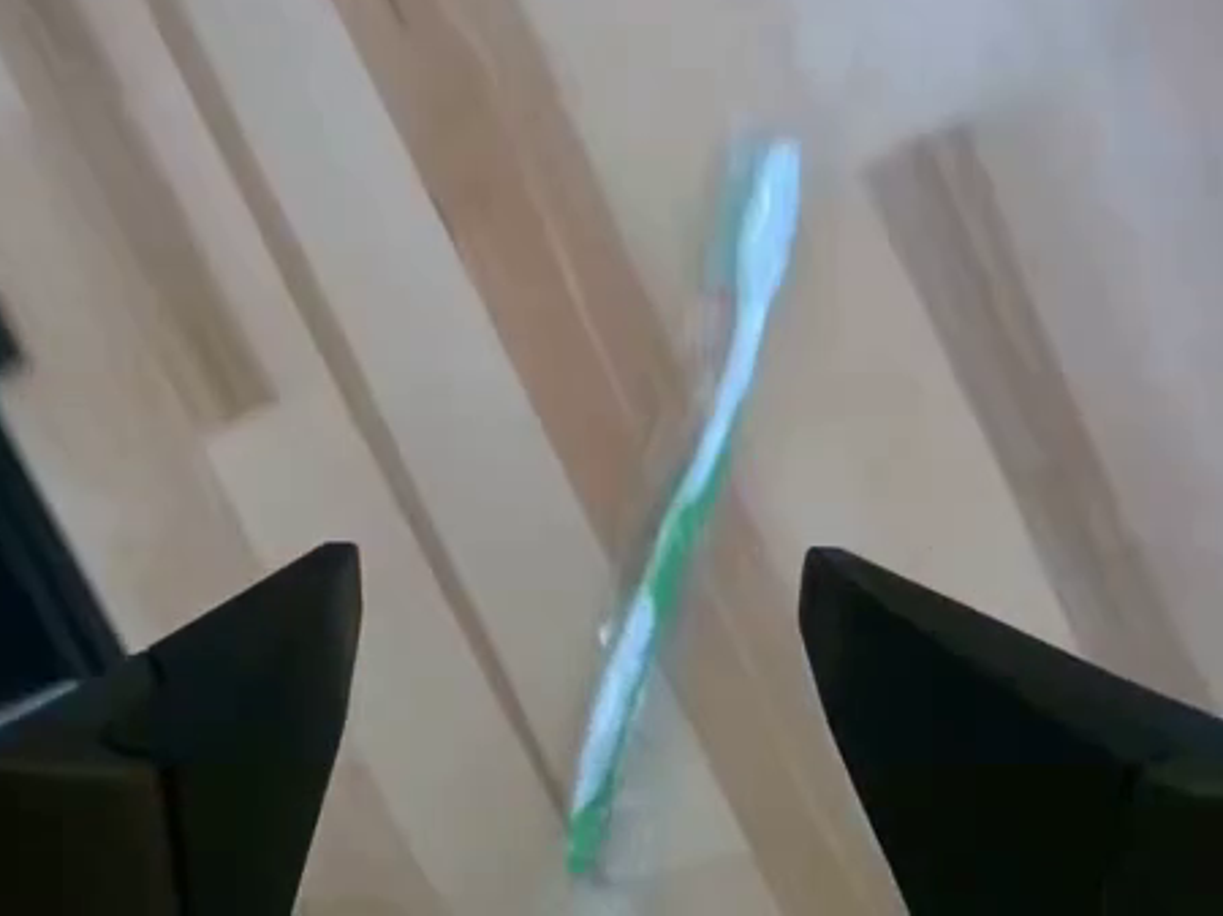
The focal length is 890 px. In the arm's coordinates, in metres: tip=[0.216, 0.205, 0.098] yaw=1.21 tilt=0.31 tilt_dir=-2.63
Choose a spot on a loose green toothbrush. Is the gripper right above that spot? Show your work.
Loose green toothbrush: pixel (683, 525)
Where the gripper would land: (649, 437)
Gap right in the picture ≈ 0.009 m
Gap up in the picture ≈ -0.021 m
Picture right, in the arm's axes = (cos(yaw), sin(yaw)) = (cos(1.21), sin(1.21)) = (0.353, 0.936)
Picture up, in the arm's axes = (-sin(yaw), cos(yaw)) = (-0.936, 0.353)
Move = gap right × picture right + gap up × picture up = 0.009 × (0.353, 0.936) + (-0.021) × (-0.936, 0.353) = (0.023, 0.001) m
Goal = tip + move = (0.216, 0.205) + (0.023, 0.001) = (0.239, 0.206) m
Length of the move = √(0.023² + 0.001²) = 0.023 m
Lined up (within 0.02 m)? 0.023 ≥ 0.02, so no
